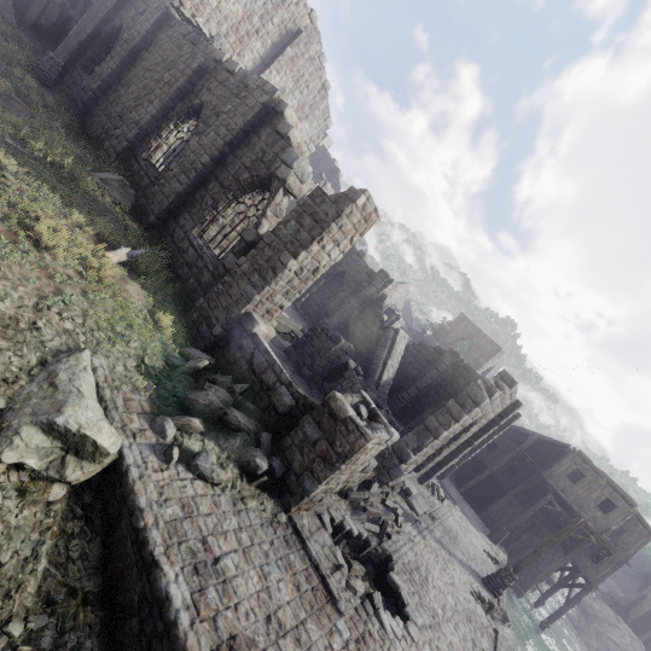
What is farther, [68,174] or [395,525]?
[395,525]

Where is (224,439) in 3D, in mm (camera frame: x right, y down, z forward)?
(-2011, 2249, 7552)

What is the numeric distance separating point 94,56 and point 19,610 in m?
24.8

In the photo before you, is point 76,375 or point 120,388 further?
point 120,388

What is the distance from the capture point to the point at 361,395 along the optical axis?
29.9 feet

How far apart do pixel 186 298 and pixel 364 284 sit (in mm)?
15419

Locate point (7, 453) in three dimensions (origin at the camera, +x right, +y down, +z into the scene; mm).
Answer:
(-3682, 1486, 4355)

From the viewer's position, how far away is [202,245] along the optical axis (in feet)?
39.5

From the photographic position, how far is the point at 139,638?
4.49 meters

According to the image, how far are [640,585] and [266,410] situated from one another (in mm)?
85902

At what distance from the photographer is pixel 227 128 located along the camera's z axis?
1261 centimetres

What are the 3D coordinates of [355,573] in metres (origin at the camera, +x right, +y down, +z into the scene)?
(0.73, 6.04, 9.35)

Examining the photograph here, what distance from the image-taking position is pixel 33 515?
4.52 m

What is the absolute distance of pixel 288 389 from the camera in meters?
9.11

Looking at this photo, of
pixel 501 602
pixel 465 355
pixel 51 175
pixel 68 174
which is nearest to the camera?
pixel 51 175

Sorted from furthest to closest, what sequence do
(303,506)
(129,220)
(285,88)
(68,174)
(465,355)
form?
(465,355), (285,88), (129,220), (68,174), (303,506)

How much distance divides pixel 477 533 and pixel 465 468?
13.8 metres

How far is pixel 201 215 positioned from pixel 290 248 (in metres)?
4.12

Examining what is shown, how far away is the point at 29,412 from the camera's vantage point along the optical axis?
4815 mm

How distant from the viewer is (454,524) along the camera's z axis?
20.0 m

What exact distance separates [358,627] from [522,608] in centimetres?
2680

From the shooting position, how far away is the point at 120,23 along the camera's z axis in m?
19.2

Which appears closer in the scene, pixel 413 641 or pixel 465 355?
pixel 413 641
